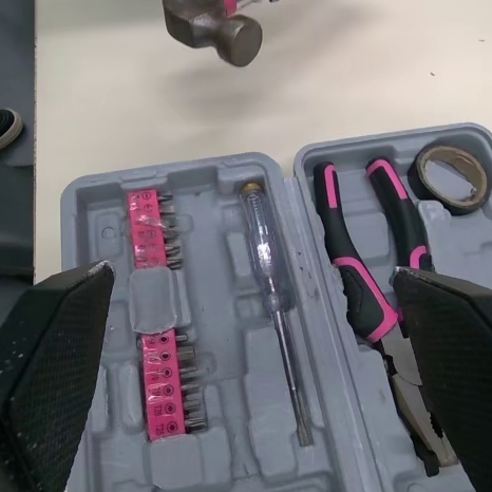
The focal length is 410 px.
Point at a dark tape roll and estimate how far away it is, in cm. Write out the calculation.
Location: (452, 155)
Edge pixels: (415, 161), (488, 197)
Apparent size = sqrt((488 - 415)^2 + (197 - 161)^2) = 81 px
Physical size: about 4.5 cm
Distance = focal length * physical size / apparent size = 410 * 4.5 / 81 = 22.8 cm
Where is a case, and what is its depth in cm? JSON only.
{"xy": [248, 455], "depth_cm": 17.9}
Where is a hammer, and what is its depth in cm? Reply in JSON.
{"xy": [199, 20], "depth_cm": 18.4}
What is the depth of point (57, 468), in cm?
6.7
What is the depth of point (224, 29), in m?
0.18
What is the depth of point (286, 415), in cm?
18.4
